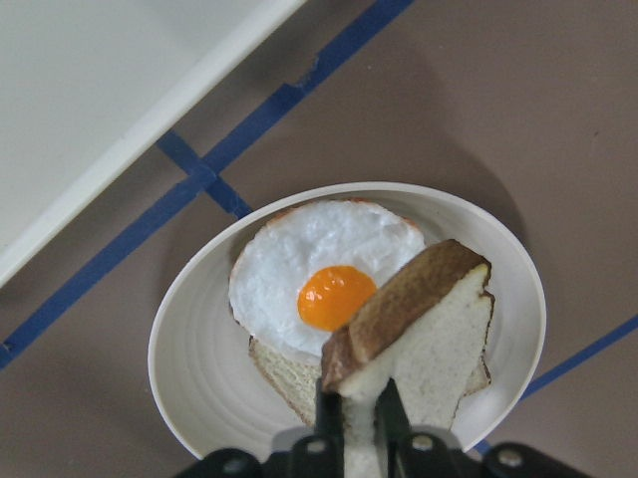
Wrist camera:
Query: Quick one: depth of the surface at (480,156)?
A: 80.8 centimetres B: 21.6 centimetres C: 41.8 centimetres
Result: B
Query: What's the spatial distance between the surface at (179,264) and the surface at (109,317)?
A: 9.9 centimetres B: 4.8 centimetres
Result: B
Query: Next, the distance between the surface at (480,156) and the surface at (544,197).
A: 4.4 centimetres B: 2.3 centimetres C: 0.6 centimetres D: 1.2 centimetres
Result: A
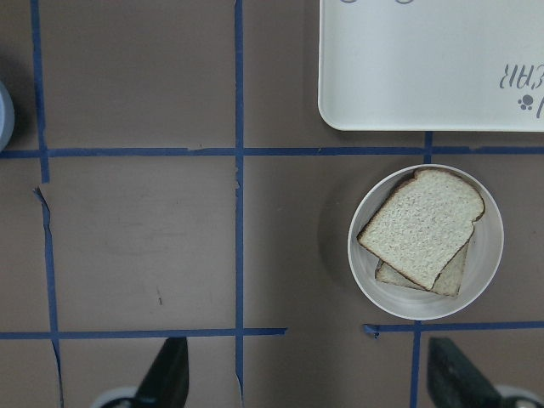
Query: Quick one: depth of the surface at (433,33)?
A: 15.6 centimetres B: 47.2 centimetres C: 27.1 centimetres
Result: B
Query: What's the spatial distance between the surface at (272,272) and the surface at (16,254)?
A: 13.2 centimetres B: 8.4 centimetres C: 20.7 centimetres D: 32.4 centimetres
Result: D
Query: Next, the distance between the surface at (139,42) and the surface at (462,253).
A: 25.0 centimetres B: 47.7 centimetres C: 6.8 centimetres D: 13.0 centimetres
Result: B
